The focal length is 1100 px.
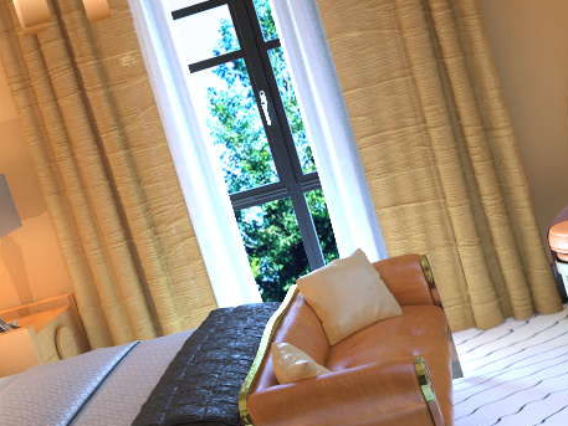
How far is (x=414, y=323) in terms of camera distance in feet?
15.2

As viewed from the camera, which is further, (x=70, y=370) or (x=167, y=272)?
(x=167, y=272)

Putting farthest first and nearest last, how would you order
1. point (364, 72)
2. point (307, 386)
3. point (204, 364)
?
point (364, 72)
point (204, 364)
point (307, 386)

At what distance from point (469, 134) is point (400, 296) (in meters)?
0.96

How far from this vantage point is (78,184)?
18.8ft

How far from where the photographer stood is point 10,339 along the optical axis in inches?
213

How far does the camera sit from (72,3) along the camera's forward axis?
5548 millimetres

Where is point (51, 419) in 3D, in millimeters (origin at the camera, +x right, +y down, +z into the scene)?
(-859, 762, 4060)

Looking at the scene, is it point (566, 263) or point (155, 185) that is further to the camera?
point (155, 185)

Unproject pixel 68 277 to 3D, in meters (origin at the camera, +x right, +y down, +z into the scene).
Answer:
(-1.15, 0.34, 5.84)

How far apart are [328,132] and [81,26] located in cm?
137

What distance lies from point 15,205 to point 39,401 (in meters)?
1.99

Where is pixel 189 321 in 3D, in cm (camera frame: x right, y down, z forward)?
(-50, 57, 586)

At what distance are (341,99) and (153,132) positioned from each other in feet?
3.22

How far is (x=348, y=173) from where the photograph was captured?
5.57 meters

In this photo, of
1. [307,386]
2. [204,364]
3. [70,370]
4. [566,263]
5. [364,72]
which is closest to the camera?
[307,386]

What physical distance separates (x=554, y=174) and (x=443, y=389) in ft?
6.87

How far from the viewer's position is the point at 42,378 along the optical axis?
460cm

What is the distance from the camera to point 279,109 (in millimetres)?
5974

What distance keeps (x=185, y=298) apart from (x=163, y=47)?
1.32 metres

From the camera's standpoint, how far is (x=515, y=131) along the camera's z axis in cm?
558

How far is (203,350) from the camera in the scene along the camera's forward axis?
430cm
